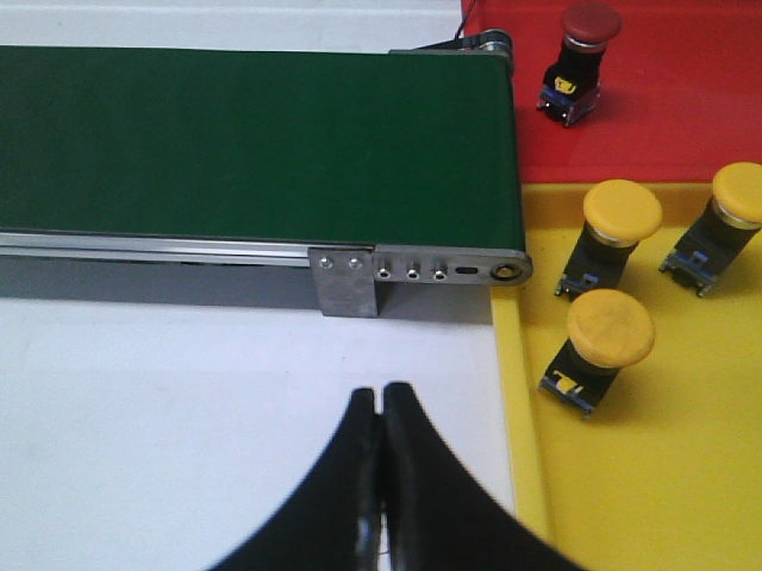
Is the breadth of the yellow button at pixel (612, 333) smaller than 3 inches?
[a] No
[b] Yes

b

